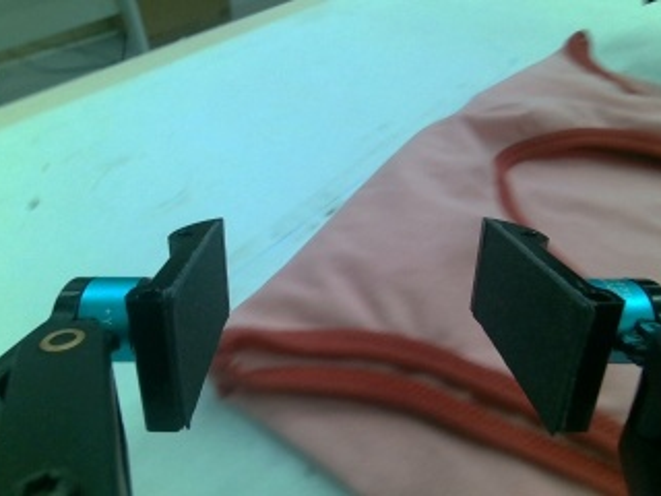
Q: The surface at (521, 292) — depth? Use cm. A rough figure will do. Digits only.
A: 9
Q: Can you see whether the surface at (447, 410) or the surface at (263, 158) is farther from the camera?
A: surface at (263, 158)
Q: Could you estimate how far the surface at (391, 102) is from the camera? Use cm. A rough figure will do. Digits only.
A: 29
